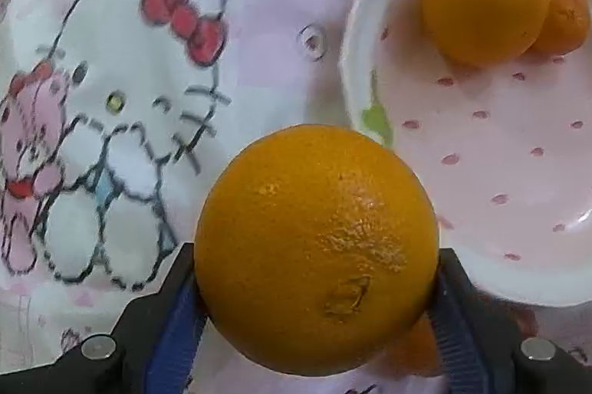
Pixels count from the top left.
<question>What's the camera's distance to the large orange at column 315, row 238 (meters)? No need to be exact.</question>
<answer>Approx. 0.09 m</answer>
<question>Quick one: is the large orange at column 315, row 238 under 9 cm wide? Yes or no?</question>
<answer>Yes</answer>
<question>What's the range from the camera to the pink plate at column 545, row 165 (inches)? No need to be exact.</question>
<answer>Approx. 9 in</answer>
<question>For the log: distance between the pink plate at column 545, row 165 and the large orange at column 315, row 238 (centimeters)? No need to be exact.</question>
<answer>Approx. 18 cm</answer>
